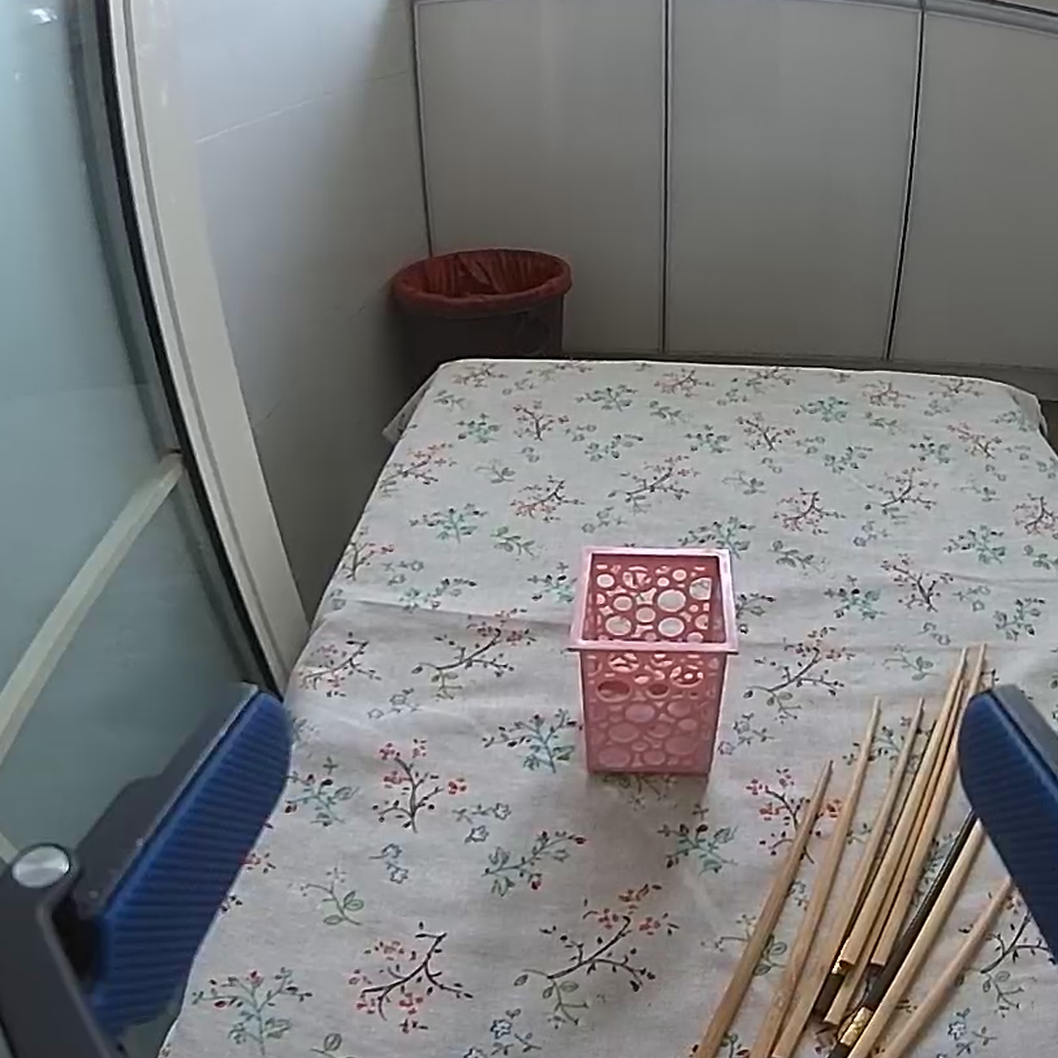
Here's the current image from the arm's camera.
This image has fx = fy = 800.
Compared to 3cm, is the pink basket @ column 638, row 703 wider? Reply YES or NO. YES.
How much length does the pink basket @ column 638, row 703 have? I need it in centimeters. Approx. 12cm.
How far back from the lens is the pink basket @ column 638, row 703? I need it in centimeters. Approx. 38cm.
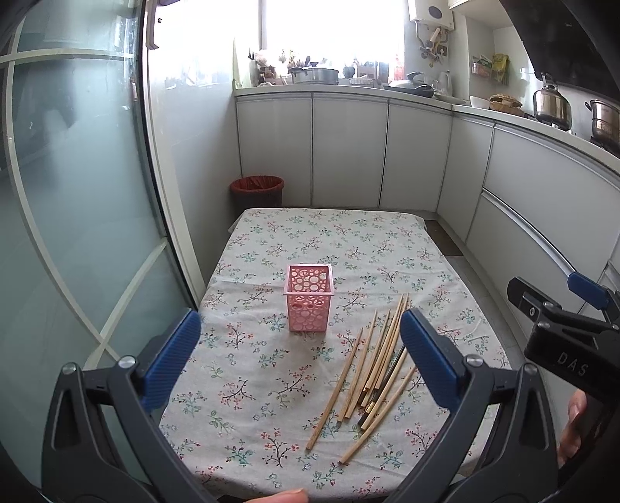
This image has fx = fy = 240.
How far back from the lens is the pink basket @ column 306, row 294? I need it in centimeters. Approx. 35cm.
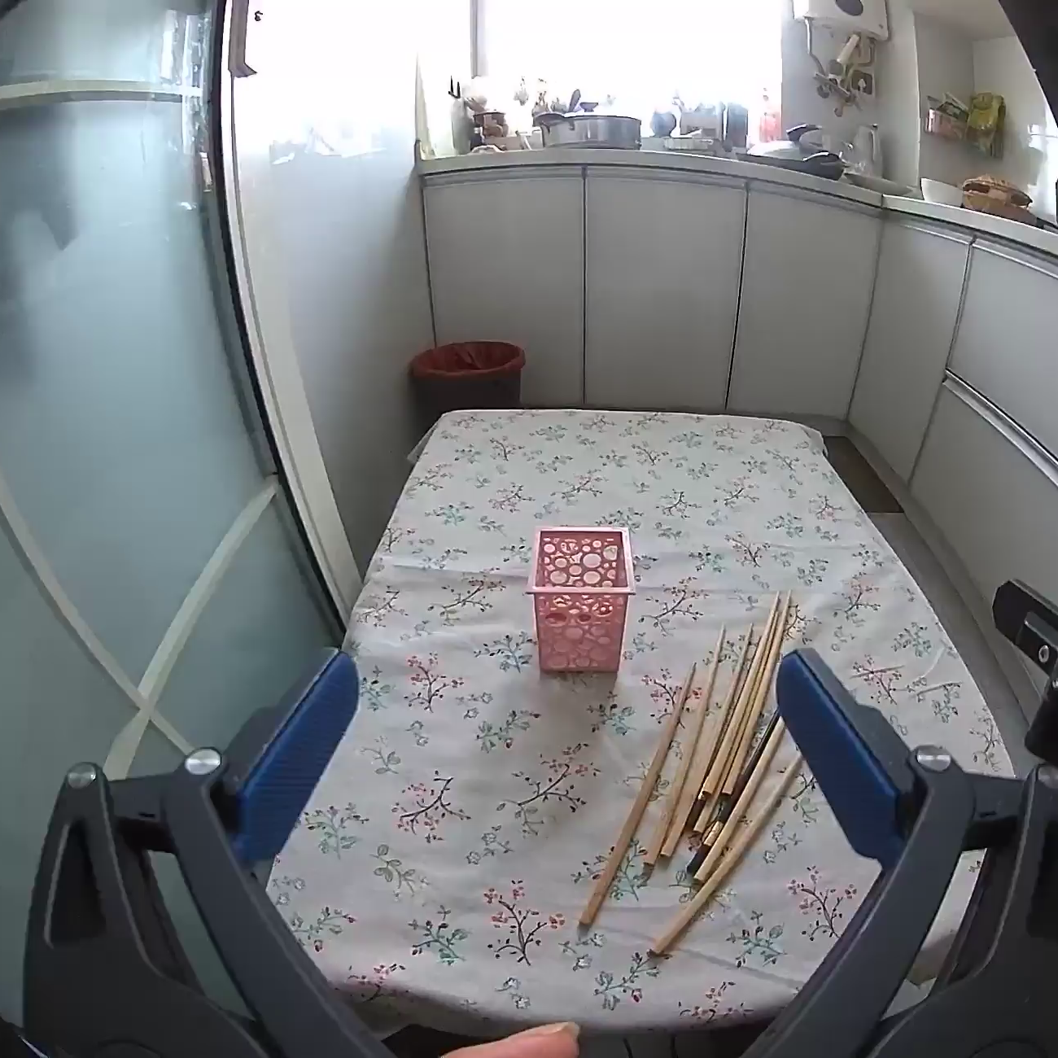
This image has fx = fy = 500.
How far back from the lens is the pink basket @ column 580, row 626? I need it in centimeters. Approx. 37cm.
